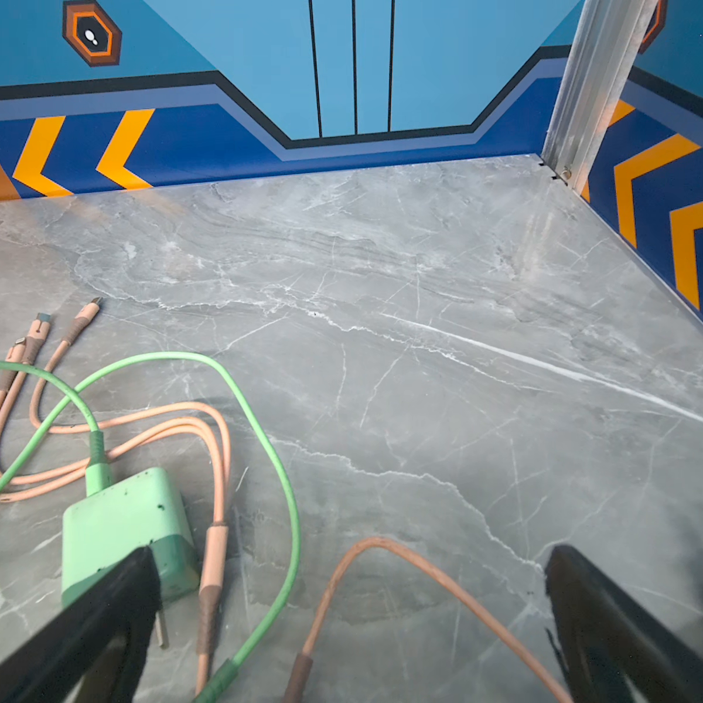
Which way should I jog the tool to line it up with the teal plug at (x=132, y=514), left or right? Left
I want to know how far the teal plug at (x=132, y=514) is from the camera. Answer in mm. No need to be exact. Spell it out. One hundred fifty-six millimetres
